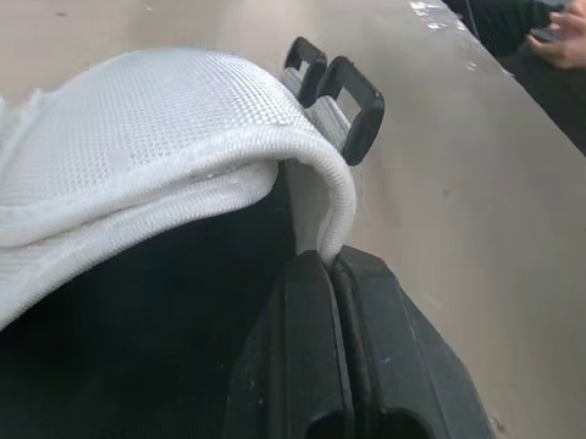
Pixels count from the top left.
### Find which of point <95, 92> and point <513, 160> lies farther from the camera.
Point <513, 160>.

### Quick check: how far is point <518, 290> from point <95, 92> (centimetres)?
13.6 centimeters.

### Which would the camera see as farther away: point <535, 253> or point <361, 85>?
Point <535, 253>.

